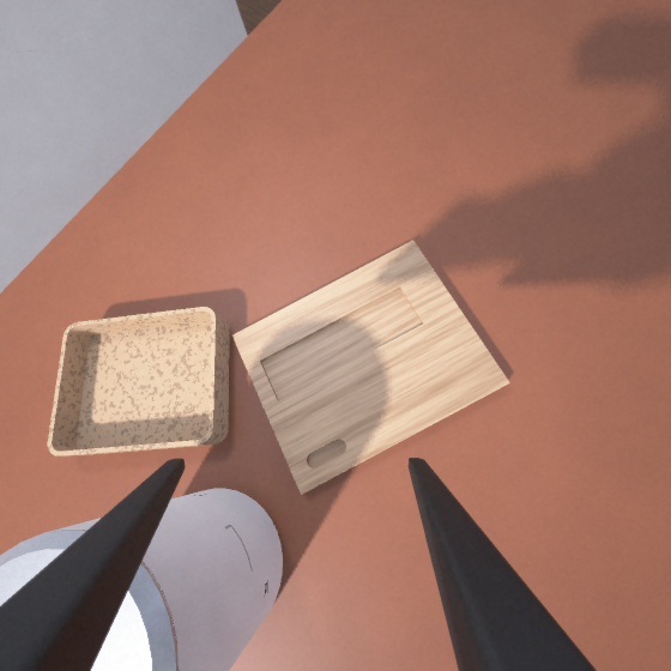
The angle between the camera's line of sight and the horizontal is 72 deg.
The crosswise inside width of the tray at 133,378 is 2.9 inches.
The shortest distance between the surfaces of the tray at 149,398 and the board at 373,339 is 0.2 inches.
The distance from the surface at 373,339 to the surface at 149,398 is 5.6 inches.
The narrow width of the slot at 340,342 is 1.1 inches.
